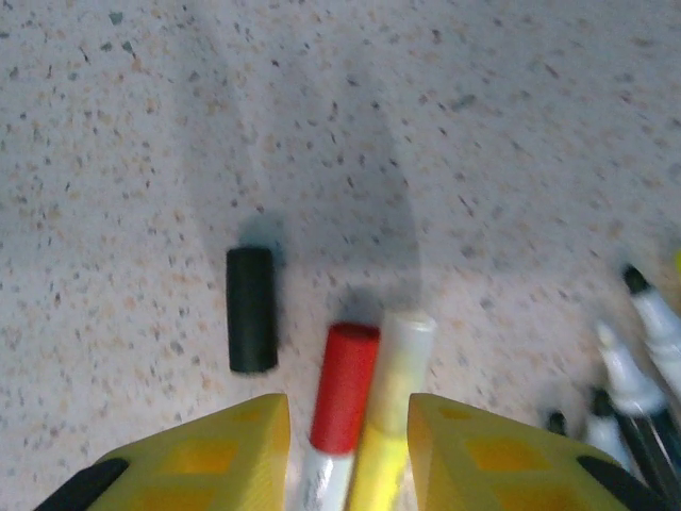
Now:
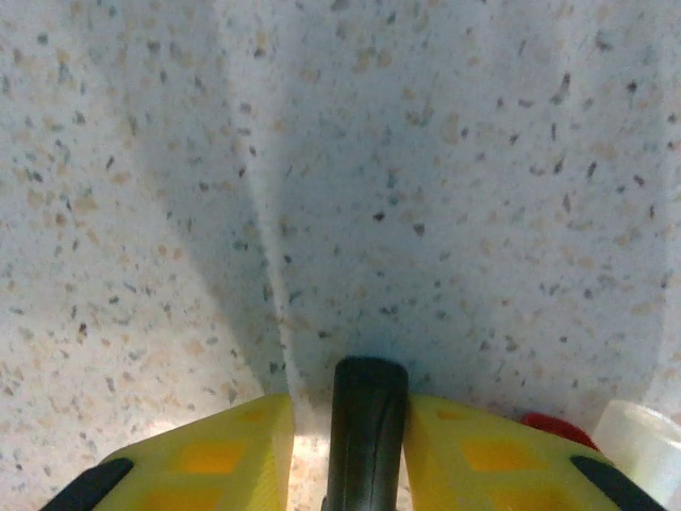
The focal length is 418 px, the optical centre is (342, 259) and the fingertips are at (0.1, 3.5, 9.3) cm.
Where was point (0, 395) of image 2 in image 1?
[7, 349]
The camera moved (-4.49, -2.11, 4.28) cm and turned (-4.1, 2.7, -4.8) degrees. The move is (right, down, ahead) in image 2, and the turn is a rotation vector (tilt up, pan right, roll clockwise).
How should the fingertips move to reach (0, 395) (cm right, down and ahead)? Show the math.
Match in image 1: (7, 349)
Lens distortion: small
With the camera's turn undone = (7, 349) rotated by (4.1, -2.7, 4.8) degrees = (-28, 291)
Shift in y = 291 - 395 = -104 px
Pixels from centre = 291 - 259 = 32 px
Depth = (focal length × move down - pixels from centre × move ahead) / shift = (418 × (-2.11) - 32 × 4.28) / (-104) = (-881.98 - 136.96) / (-104) = -1018.94 / (-104) = 9.8 cm
Right of the camera = (x - centre x) × depth / focal length = (0 - 342) × 9.8 / 418 = -8.0 cm
Down from the camera = (y - centre y) × depth / focal length = (395 - 259) × 9.8 / 418 = 3.2 cm
Offset = (right, down, depth) - fingertips = (-8.0, 3.2, 9.8) - (0.1, 3.5, 9.3) = (-8.1, -0.3, 0.5) cm
Between the fingers? no
